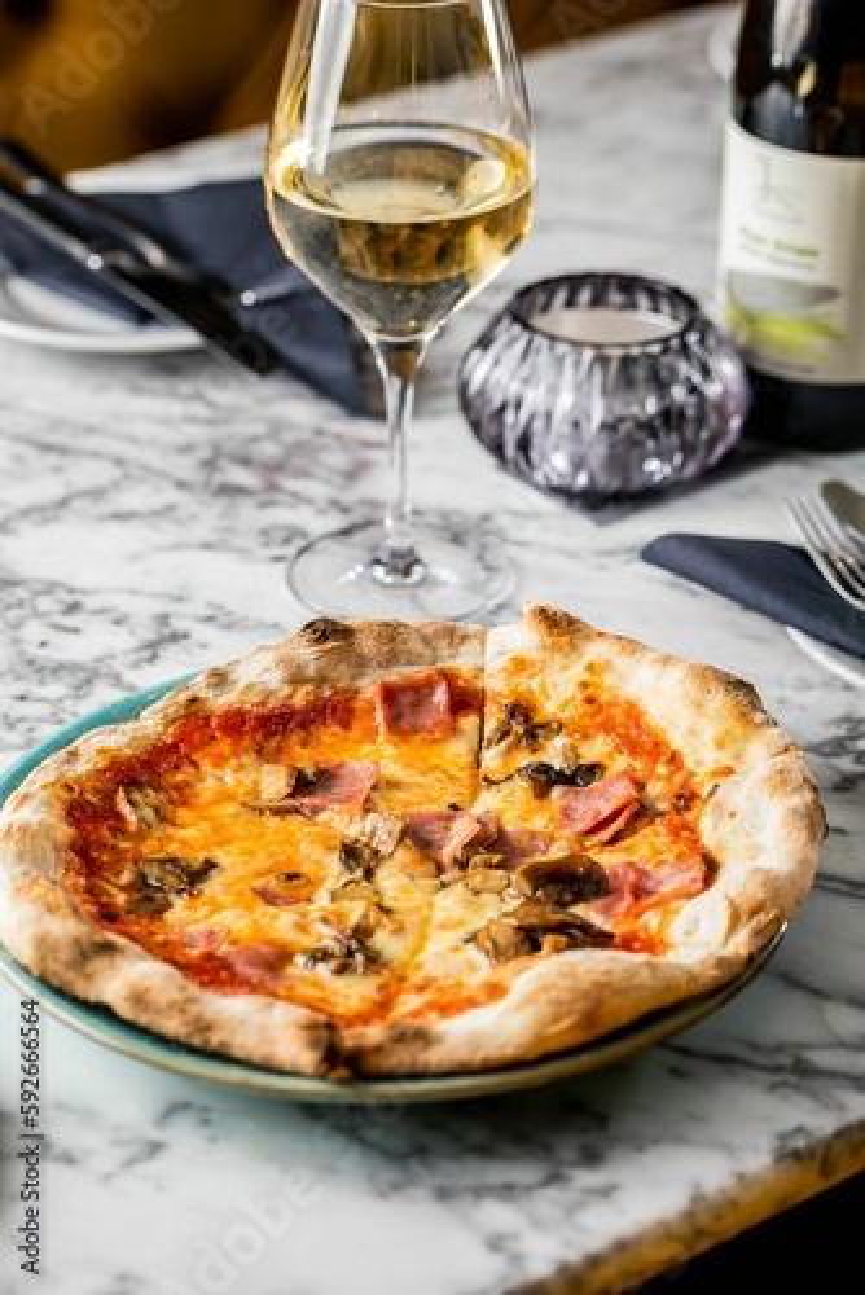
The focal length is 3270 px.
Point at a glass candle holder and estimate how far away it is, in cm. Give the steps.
Position in the image: (604, 387)
Opposite edges: (459, 379), (747, 394)
Size in the image = sqrt((747 - 459)**2 + (394 - 379)**2) = 288 px
Physical size ~ 11.0 cm
Distance from the camera = focal length * physical size / size in the image = 3270 * 11.0 / 288 = 124.9 cm
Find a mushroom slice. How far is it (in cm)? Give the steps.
Position in the image: (558, 923)
Opposite edges: (511, 912), (612, 938)
Size in the image = sqrt((612 - 511)**2 + (938 - 912)**2) = 104 px
Physical size ~ 3.1 cm
Distance from the camera = focal length * physical size / size in the image = 3270 * 3.1 / 104 = 97.5 cm
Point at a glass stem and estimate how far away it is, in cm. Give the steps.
Position in the image: (397, 498)
Opposite edges: (397, 584), (400, 343)
Size in the image = sqrt((400 - 397)**2 + (584 - 343)**2) = 241 px
Physical size ~ 8.9 cm
Distance from the camera = focal length * physical size / size in the image = 3270 * 8.9 / 241 = 120.8 cm
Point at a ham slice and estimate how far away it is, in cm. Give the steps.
Position in the image: (472, 835)
Opposite edges: (407, 827), (547, 848)
Size in the image = sqrt((547 - 407)**2 + (848 - 827)**2) = 142 px
Physical size ~ 4.4 cm
Distance from the camera = focal length * physical size / size in the image = 3270 * 4.4 / 142 = 101.3 cm
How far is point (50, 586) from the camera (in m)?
1.206
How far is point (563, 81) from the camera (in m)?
1.663
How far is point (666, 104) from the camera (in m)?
1.650
